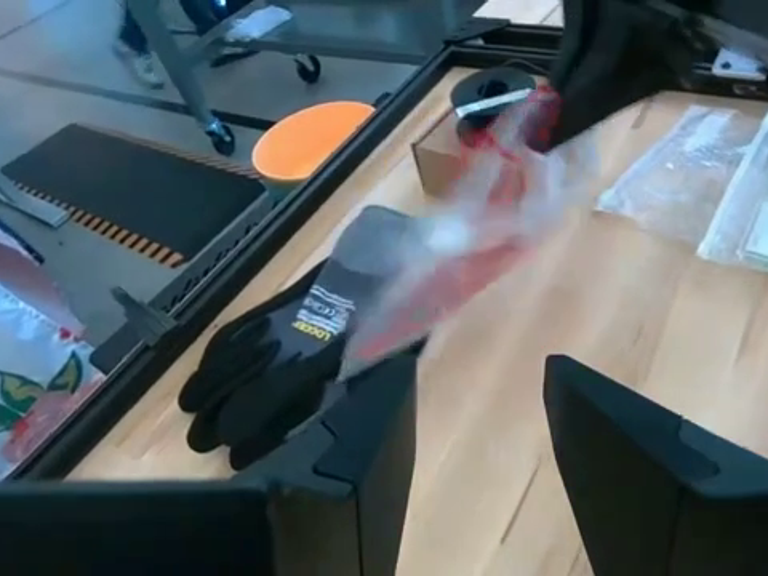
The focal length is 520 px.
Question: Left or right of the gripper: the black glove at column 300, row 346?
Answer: Left

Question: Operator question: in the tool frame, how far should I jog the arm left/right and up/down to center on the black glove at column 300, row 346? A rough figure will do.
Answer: 4 inches to the left / 4 inches down

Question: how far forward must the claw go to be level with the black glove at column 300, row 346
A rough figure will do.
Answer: ~9 inches

